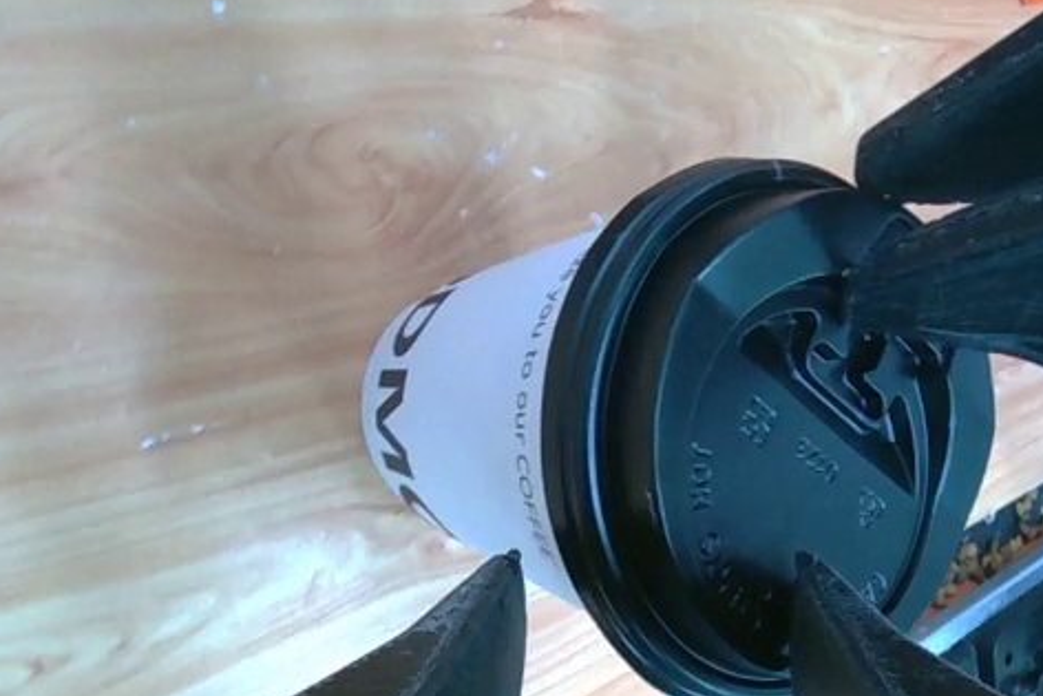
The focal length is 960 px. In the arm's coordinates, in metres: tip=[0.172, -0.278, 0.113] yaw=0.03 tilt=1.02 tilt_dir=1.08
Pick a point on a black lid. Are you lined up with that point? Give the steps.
Black lid: pixel (767, 436)
Where the gripper would land if lowered vertically: (655, 580)
Offset right in the picture ≈ 0.010 m
Offset up in the picture ≈ 0.023 m
Picture right, in the arm's axes = (cos(yaw), sin(yaw)) = (cos(0.03), sin(0.03)) = (1.000, 0.030)
Picture up, in the arm's axes = (-sin(yaw), cos(yaw)) = (-0.030, 1.000)
Move = offset right · picture right + offset up · picture up = 0.010 · (1.000, 0.030) + 0.023 · (-0.030, 1.000) = (0.009, 0.023) m
New position = tip + move = (0.172, -0.278) + (0.009, 0.023) = (0.181, -0.255) m
Distance to move = √(0.009² + 0.023²) = 0.025 m
Lined up (within 0.02 m)? 0.025 ≥ 0.02, so no
